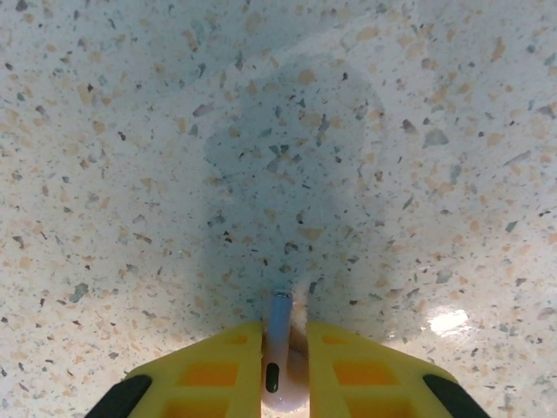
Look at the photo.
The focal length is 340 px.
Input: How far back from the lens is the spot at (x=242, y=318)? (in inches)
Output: About 4 inches.
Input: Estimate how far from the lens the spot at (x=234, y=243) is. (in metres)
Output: About 0.09 metres.
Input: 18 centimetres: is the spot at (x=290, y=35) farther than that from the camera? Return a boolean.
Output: False
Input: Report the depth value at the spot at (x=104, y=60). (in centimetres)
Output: About 8 centimetres.
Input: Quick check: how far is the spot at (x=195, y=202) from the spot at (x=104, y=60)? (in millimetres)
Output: About 39 millimetres.
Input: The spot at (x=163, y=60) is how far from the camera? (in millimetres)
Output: About 77 millimetres.
